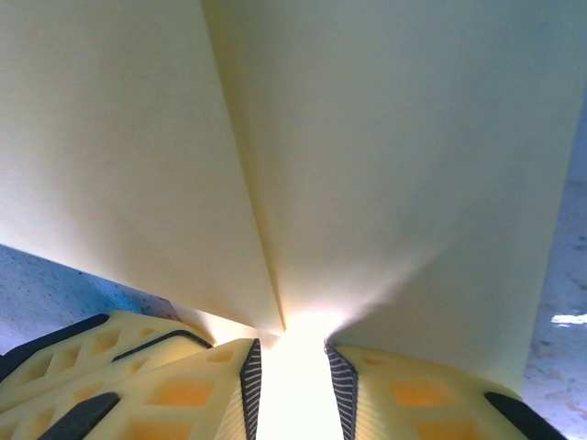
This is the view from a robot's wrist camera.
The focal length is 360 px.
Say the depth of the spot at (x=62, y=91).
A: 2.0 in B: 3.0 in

B

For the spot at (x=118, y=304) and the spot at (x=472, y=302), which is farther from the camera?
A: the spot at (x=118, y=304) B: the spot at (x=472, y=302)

A

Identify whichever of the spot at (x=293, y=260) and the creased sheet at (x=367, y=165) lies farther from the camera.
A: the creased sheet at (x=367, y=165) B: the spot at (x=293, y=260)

B

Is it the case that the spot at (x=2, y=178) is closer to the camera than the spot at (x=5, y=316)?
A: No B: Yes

B

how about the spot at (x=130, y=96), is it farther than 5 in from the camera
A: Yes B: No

B

